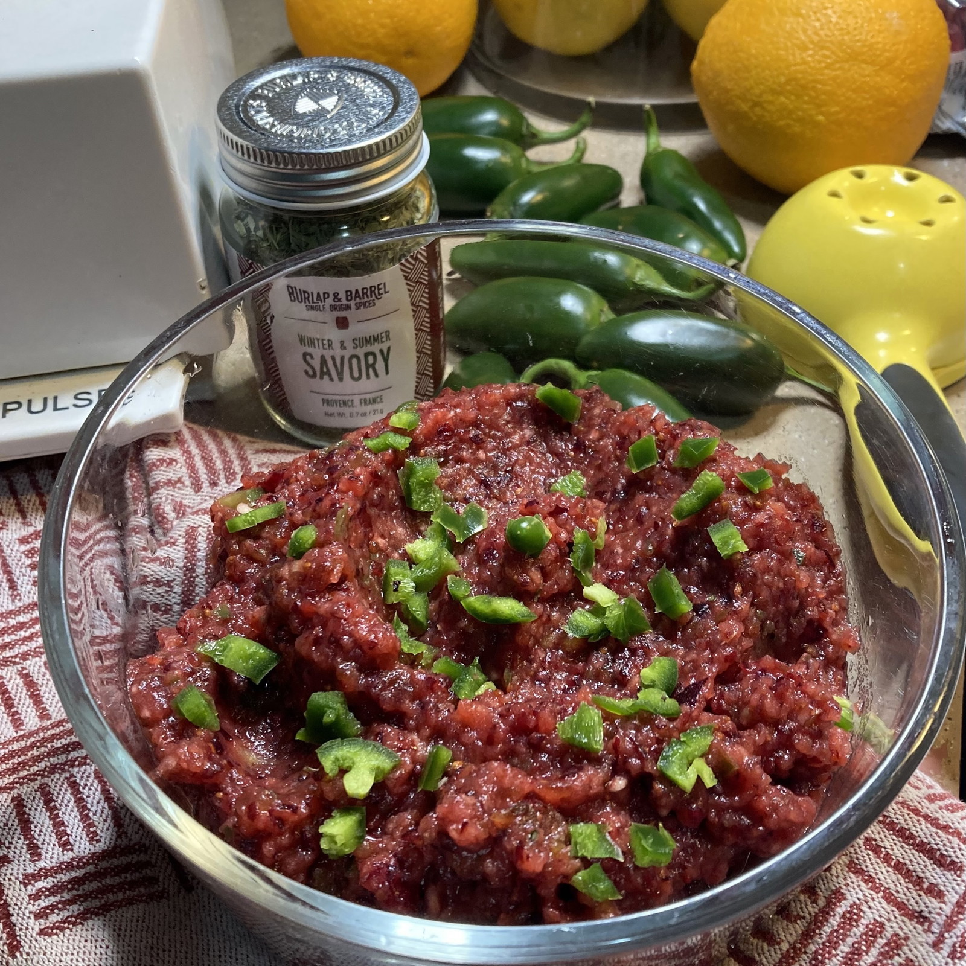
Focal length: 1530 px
1. Who's closer to the camera, the cranberry salsa or the spice jar at (316, 199)?
Going with the cranberry salsa.
2. Guess how far the spice jar label is from the lens. Measure in cm.
Depth: 39.0 centimeters.
3. In this picture, how far from the camera is the silver screw-top lid at (322, 133) in cm?
Roughly 38.2 centimeters.
4. Looking from the camera, how much further away is the whole jalapeño pepper at (571, 267) than pixel (877, 682) in cm?
Roughly 9.6 centimeters farther from the camera.
5. Checking: how far is pixel (723, 582) from my camera right now in cm?
31.7 centimeters, roughly.
